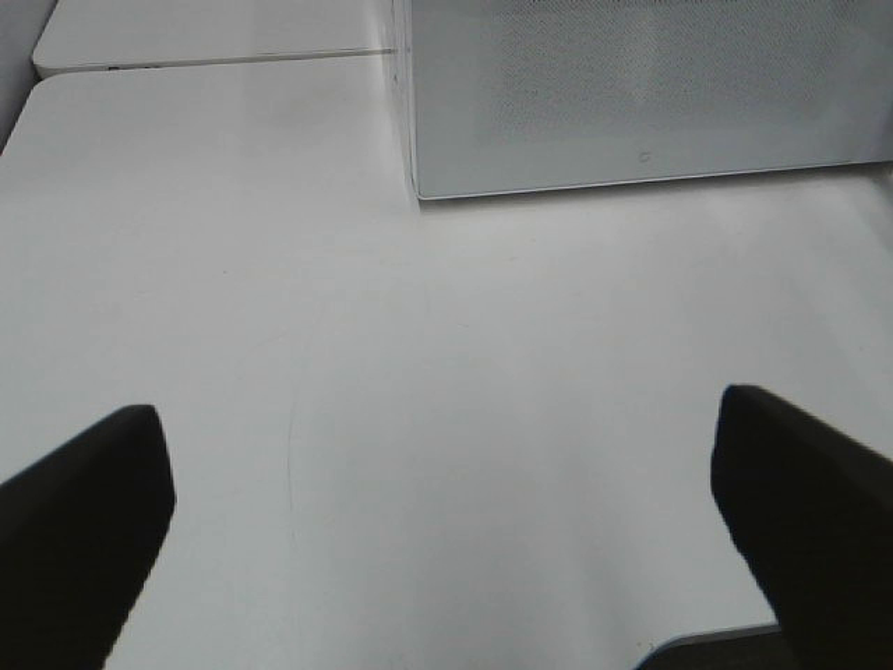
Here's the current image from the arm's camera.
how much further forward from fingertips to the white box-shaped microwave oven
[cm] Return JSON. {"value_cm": 39.3}
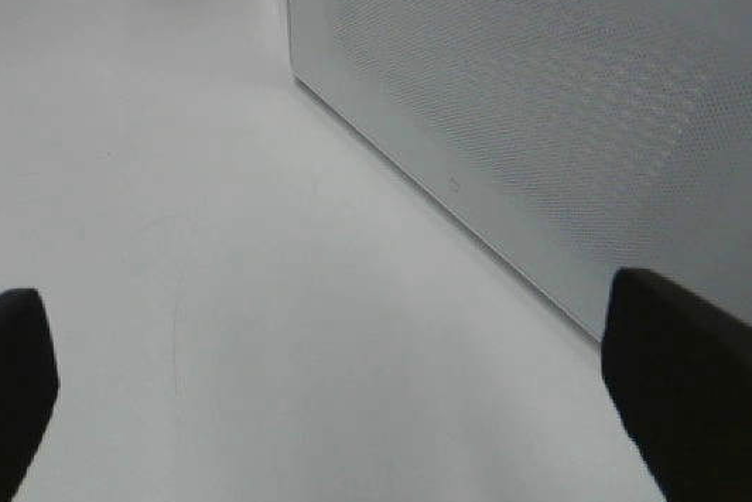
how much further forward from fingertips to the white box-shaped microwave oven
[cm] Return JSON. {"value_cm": 21.1}
